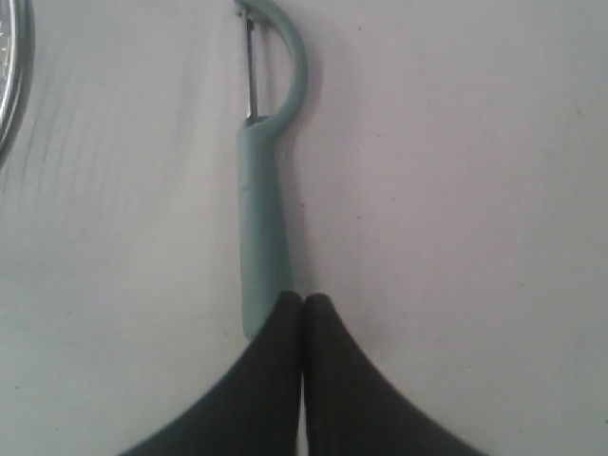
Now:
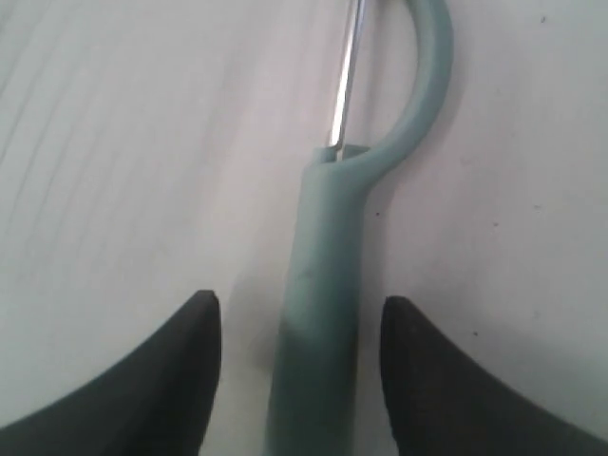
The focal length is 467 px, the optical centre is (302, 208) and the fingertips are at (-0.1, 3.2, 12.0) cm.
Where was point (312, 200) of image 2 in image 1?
[243, 148]
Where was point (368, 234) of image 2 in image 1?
[283, 167]
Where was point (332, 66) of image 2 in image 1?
[241, 75]
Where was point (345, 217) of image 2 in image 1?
[264, 154]
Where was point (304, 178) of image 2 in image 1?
[237, 138]
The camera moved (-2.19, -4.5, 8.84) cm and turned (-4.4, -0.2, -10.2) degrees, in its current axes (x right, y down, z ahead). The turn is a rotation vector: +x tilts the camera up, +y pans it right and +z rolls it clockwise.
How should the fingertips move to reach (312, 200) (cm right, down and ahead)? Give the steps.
Same point in image 1: (243, 148)
Lens distortion: small
Corrected for the turn = (243, 148) rotated by (4.4, 0.2, 10.2) degrees = (259, 102)
Parallax in y = 102 − 200 = -98 px
Pixels from centre = 102 − 208 = -106 px
Depth = (focal length × move down − pixels from centre × move ahead) ÷ parallax = (467 × (-4.5) − (-106) × 8.84) ÷ (-98) = (-2101.5 − (-937.04)) ÷ (-98) = -1164.46 ÷ (-98) = 11.9 cm
Right of the camera = (x − centre x) × depth ÷ focal length = (312 − 302) × 11.9 ÷ 467 = 0.3 cm
Down from the camera = (y − centre y) × depth ÷ focal length = (200 − 208) × 11.9 ÷ 467 = -0.2 cm
From the fingertips = (right, down, depth) − fingertips = (0.3, -0.2, 11.9) − (-0.1, 3.2, 12.0) = (0.4, -3.4, -0.1) cm
Between the fingers? no
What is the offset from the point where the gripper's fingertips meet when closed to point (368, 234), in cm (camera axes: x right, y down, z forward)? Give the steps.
Same point in image 1: (283, 167)
Lens distortion: small
Corrected for the turn = (283, 167) rotated by (4.4, 0.2, 10.2) degrees = (295, 128)
Parallax in y = 128 − 234 = -106 px
Pixels from centre = 128 − 208 = -80 px
Depth = (focal length × move down − pixels from centre × move ahead) ÷ parallax = (467 × (-4.5) − (-80) × 8.84) ÷ (-106) = (-2101.5 − (-707.2)) ÷ (-106) = -1394.3 ÷ (-106) = 13.2 cm
Right of the camera = (x − centre x) × depth ÷ focal length = (368 − 302) × 13.2 ÷ 467 = 1.9 cm
Down from the camera = (y − centre y) × depth ÷ focal length = (234 − 208) × 13.2 ÷ 467 = 0.7 cm
From the fingertips = (right, down, depth) − fingertips = (1.9, 0.7, 13.2) − (-0.1, 3.2, 12.0) = (2.0, -2.5, 1.2) cm
Between the fingers? no
